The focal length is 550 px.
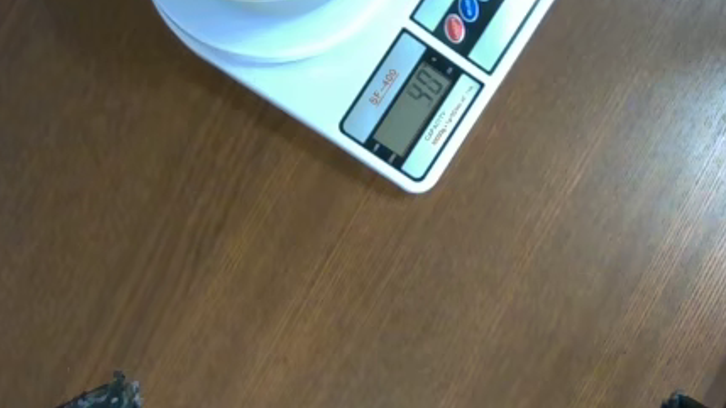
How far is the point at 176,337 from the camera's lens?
324mm

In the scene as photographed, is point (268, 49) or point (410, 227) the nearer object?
point (268, 49)

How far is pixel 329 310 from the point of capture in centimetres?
32.0

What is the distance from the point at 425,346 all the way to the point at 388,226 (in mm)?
73

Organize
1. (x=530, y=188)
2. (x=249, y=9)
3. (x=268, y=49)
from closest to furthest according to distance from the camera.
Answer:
1. (x=249, y=9)
2. (x=268, y=49)
3. (x=530, y=188)

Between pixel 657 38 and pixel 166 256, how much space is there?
0.320 meters

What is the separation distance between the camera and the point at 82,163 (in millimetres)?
336

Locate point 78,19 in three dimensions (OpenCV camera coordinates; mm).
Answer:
(-168, -109, 343)

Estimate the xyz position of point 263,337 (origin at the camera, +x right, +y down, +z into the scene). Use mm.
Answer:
(-57, 78, 321)

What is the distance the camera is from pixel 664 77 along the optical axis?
0.320 meters

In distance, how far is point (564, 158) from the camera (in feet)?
1.047

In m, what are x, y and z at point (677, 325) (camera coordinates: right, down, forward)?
(0.186, 0.072, 0.307)

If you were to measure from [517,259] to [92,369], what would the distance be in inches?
10.02

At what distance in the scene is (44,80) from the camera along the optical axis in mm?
341

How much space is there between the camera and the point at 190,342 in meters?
0.323

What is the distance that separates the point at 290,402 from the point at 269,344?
35 millimetres

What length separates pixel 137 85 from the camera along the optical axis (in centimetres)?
33.8

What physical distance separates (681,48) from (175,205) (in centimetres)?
31.7

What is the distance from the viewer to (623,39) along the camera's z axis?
12.72 inches

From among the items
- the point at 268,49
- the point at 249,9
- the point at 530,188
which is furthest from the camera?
the point at 530,188

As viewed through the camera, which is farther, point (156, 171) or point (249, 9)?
point (156, 171)

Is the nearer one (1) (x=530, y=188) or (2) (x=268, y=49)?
(2) (x=268, y=49)

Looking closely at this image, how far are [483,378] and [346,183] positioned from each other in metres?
0.139
